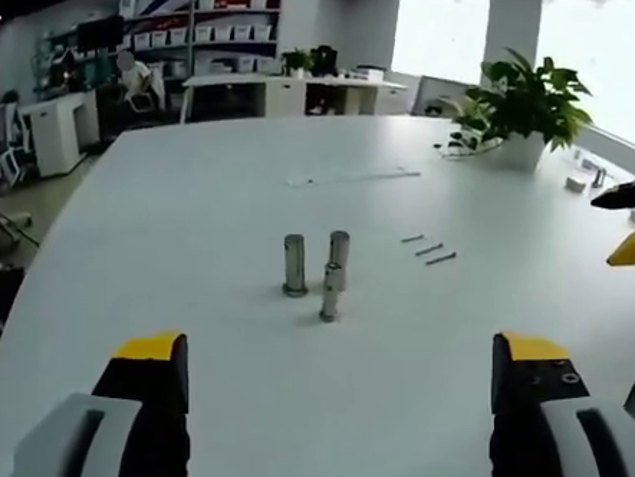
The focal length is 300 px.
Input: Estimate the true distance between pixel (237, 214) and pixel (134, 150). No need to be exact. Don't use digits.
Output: Four hundred eighty-seven millimetres.
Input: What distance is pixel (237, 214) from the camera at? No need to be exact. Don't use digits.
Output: Four hundred forty-seven millimetres.
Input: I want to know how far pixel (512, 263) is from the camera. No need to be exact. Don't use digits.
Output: Three hundred sixty-seven millimetres.
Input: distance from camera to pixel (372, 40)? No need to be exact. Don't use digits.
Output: Four thousand one hundred fifty-seven millimetres.
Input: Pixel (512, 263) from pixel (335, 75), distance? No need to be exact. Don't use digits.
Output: Three thousand seven hundred eleven millimetres.
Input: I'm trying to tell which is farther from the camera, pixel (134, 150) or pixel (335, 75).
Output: Pixel (335, 75).
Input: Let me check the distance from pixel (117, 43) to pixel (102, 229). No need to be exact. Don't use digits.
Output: Three thousand six hundred ninety-four millimetres.
